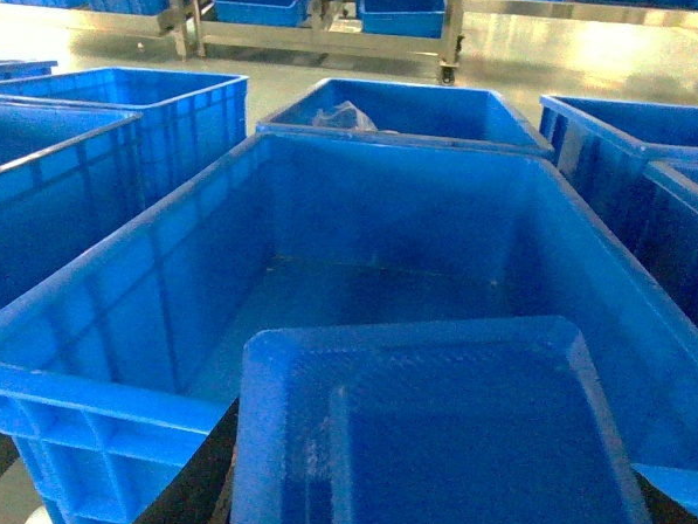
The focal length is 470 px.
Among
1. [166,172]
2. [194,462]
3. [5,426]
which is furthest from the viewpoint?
[166,172]

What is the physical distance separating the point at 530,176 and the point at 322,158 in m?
0.23

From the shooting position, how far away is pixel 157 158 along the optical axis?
0.67 m

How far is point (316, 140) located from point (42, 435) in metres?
0.41

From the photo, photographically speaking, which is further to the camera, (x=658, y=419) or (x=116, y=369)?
(x=116, y=369)

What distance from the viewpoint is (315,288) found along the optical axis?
54.1cm

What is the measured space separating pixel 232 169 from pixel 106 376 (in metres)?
0.23

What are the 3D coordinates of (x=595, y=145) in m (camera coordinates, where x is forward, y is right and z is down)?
(0.649, 0.338, -0.160)

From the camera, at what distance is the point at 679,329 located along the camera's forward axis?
22.8 cm

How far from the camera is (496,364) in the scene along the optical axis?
0.07 meters

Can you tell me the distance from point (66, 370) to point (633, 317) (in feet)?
0.99

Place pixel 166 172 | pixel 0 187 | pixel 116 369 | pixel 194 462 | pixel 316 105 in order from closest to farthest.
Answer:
pixel 194 462 → pixel 116 369 → pixel 0 187 → pixel 166 172 → pixel 316 105

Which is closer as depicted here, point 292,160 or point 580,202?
point 580,202

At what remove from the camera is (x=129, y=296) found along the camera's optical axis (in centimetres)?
28.1

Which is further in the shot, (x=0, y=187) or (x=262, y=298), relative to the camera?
(x=262, y=298)

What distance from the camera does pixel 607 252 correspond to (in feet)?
1.01

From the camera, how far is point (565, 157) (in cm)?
77.1

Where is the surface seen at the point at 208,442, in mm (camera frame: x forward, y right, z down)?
(71, -21, 28)

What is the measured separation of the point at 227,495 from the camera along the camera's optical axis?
6.4cm

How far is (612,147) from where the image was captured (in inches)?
23.24

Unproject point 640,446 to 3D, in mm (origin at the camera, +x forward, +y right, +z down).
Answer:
(240, 151, 96)

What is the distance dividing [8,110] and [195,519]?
0.72m

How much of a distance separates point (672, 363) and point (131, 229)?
0.30 metres
